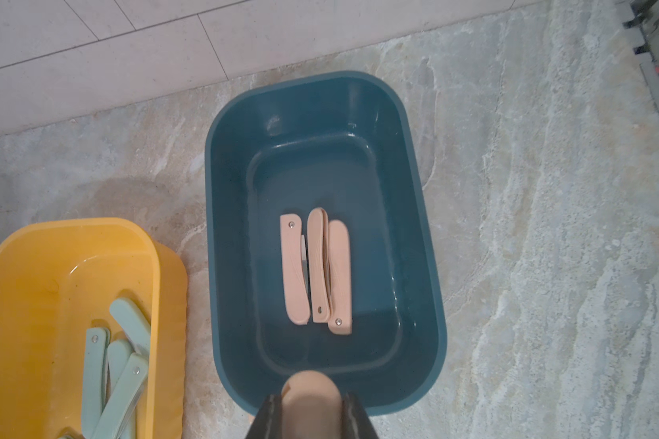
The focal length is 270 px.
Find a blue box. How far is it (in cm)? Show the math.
Location: (430, 288)
Endpoints: (208, 253), (431, 239)
Apparent size = √((431 − 208)² + (253 − 239)²) = 223 px
Real size ≈ 16.7 cm
Distance = focal length × real size / apparent size = 270 × 16.7 / 223 = 20.2 cm
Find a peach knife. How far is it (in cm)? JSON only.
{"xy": [313, 429], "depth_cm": 8.0}
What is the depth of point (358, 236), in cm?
26.2
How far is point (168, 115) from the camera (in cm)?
31.4
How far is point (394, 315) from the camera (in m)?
0.245
